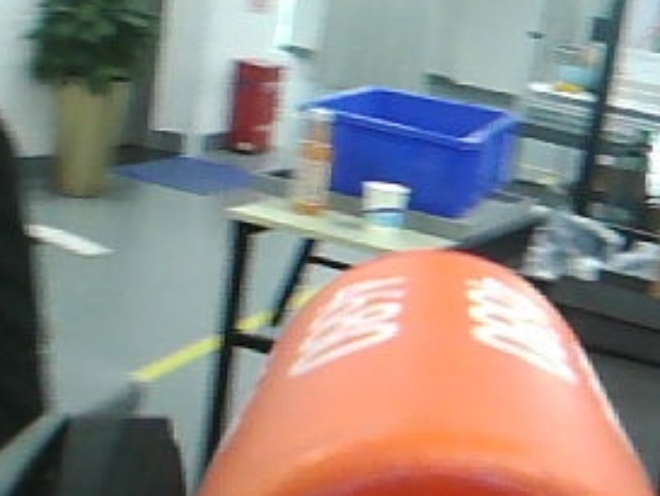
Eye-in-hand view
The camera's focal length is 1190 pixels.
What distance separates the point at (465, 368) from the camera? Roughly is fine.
Roughly 0.10 meters

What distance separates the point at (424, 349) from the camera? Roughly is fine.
Roughly 0.11 meters

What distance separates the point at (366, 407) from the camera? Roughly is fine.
Roughly 0.09 meters

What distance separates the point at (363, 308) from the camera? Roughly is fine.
Roughly 0.12 meters

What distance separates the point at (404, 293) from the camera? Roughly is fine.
Roughly 0.13 meters

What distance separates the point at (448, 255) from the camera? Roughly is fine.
Roughly 0.14 meters

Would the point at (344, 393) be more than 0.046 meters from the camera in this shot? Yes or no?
Yes

